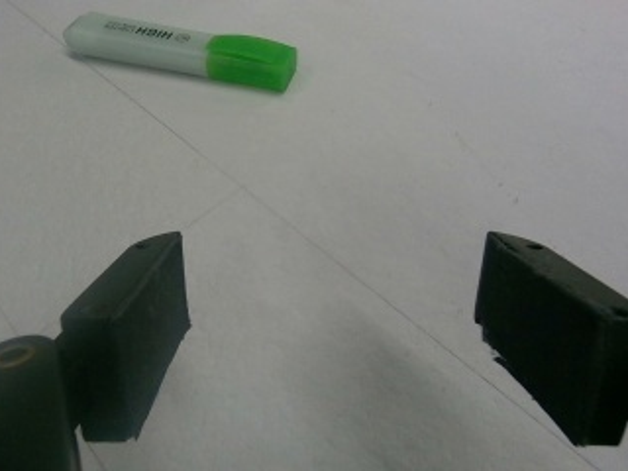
The camera sees the highlighter at (x=181, y=52) at a depth of 20 cm.
When the surface at (x=197, y=116) and the surface at (x=356, y=442) are compared by camera distance, the farther is the surface at (x=197, y=116).
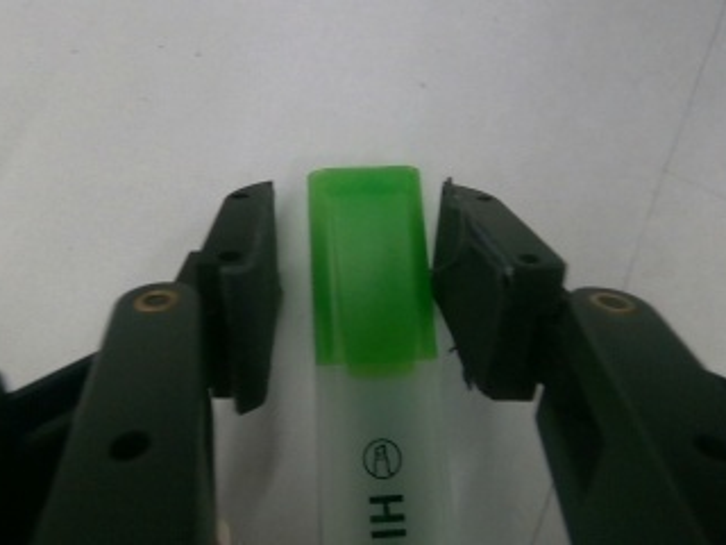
The camera sees the surface at (x=180, y=280) at a depth of 8 cm.
When the surface at (x=30, y=412) and the surface at (x=19, y=357) are compared by camera distance, the farther is the surface at (x=19, y=357).
